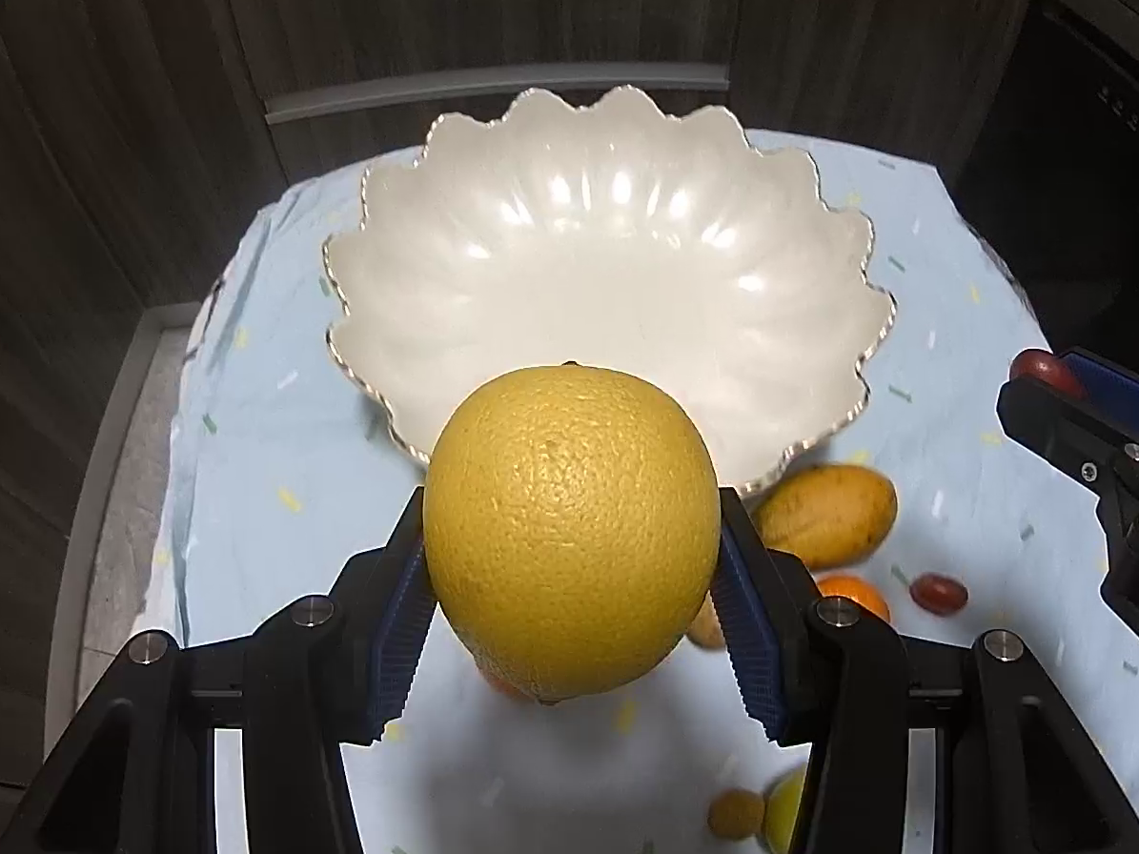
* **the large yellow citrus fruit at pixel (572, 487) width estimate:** 1.9 inches
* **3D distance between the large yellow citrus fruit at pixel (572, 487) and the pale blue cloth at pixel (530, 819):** 7.6 inches
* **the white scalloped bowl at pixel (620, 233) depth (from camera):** 14.6 inches
